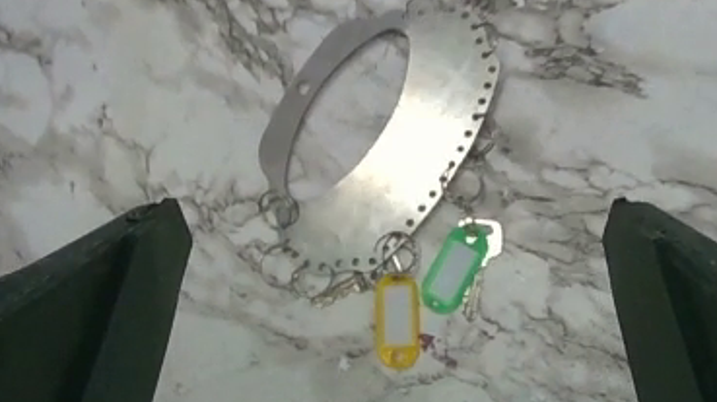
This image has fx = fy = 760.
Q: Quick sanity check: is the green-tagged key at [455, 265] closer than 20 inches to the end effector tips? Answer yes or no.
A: yes
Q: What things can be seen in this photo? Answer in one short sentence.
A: A silver metal plate with a large opening and small holes, metal rings, keys, a yellow tag and a green tag lie on a marbled surface between two dark gripper fingers.
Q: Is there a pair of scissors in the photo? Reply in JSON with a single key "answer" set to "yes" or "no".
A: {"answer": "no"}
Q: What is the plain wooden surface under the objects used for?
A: It's marble-patterned, not plain wood.
